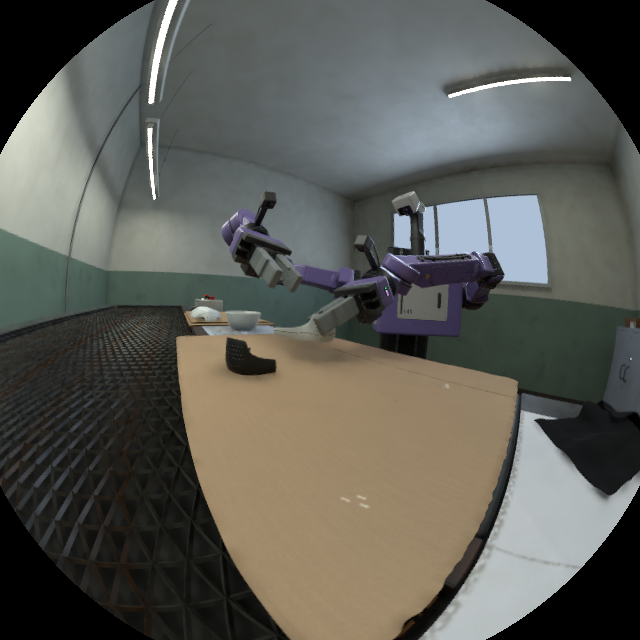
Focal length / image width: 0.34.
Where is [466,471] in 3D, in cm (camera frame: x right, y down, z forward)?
(8.8, 9.1, 8.7)

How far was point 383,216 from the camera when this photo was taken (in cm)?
313.5

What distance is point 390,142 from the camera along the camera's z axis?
180.3 cm

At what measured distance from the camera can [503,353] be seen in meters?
1.806

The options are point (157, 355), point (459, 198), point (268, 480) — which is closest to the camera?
point (268, 480)

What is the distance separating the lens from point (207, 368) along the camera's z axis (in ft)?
0.818

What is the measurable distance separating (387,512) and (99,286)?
2.611 m

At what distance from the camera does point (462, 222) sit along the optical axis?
7.003 ft

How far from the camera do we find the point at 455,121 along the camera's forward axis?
1.176m

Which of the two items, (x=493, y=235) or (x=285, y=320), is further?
(x=285, y=320)

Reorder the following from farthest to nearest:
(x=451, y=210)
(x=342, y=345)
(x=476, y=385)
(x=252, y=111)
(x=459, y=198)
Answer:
(x=451, y=210)
(x=459, y=198)
(x=252, y=111)
(x=342, y=345)
(x=476, y=385)

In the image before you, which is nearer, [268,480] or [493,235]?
[268,480]

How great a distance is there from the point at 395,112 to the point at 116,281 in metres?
3.356

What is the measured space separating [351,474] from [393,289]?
32.3cm

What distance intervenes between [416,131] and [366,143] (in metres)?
0.616

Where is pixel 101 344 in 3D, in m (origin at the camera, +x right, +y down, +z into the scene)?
(-0.518, 0.058, 0.326)

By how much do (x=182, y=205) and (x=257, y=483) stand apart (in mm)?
2849

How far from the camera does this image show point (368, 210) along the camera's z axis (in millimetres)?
3373

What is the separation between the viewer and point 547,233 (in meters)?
1.261

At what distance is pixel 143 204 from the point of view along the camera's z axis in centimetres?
165.4

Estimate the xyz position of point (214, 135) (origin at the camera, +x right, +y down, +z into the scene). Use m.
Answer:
(-1.224, -2.140, 1.659)

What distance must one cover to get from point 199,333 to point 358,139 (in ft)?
8.484
